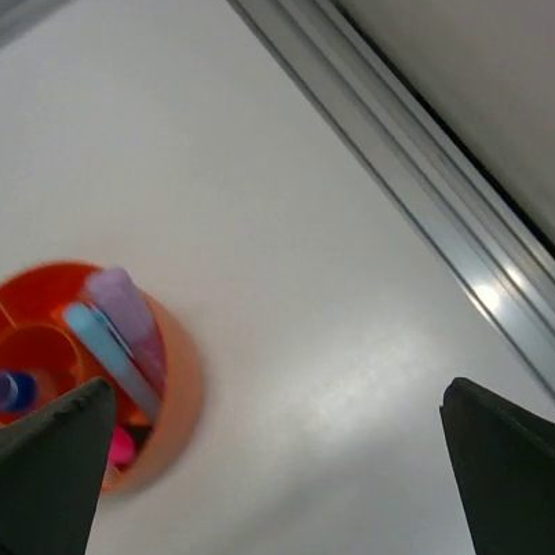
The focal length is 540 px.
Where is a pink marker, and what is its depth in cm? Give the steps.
Location: (110, 287)
Edges: (121, 337), (152, 316)
Size in the image = √((152 - 121)² + (337 - 316)²) = 37 px
Physical size ≈ 2.1 cm
Depth = focal length · physical size / size in the image = 540 · 2.1 / 37 = 30.6 cm
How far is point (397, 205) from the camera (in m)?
0.423
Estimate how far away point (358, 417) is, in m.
0.391
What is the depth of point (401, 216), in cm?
41.9
